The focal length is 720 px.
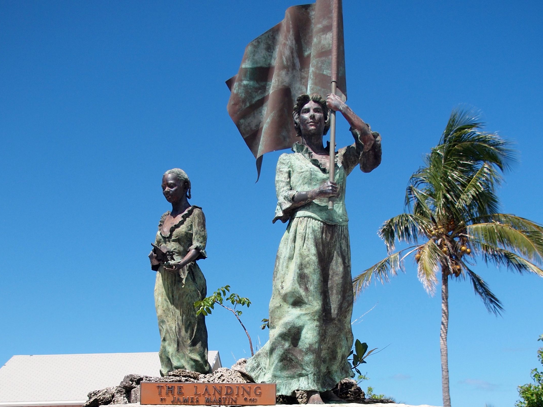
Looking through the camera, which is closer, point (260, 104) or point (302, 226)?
point (302, 226)

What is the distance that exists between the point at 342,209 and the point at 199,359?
125 inches

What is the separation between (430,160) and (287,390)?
51.1 feet

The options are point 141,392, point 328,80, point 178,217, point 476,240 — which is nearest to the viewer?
point 141,392

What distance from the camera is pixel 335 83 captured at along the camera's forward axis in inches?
274

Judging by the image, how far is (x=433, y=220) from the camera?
812 inches

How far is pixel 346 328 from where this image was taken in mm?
6704

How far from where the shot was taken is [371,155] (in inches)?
280

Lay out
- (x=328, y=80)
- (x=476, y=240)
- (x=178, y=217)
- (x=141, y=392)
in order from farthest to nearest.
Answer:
(x=476, y=240)
(x=178, y=217)
(x=328, y=80)
(x=141, y=392)

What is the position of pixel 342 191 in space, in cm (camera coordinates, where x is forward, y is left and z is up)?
(694, -68, 12)

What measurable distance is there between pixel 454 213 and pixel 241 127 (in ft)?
43.7

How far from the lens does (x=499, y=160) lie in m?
20.2

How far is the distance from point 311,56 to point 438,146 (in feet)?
44.9

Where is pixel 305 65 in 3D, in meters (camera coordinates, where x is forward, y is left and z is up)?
(8.08, -0.39, 1.55)

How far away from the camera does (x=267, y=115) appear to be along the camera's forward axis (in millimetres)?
7871

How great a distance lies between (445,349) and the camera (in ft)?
62.1

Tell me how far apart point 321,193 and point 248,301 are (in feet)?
11.5

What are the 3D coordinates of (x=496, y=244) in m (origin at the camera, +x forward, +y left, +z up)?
(19.37, -6.02, -1.09)

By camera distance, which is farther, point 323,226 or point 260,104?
point 260,104

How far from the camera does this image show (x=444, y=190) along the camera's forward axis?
20.1m

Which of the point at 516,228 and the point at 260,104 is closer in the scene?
the point at 260,104

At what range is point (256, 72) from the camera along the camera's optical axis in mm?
8155

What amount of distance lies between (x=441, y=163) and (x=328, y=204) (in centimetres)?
1460
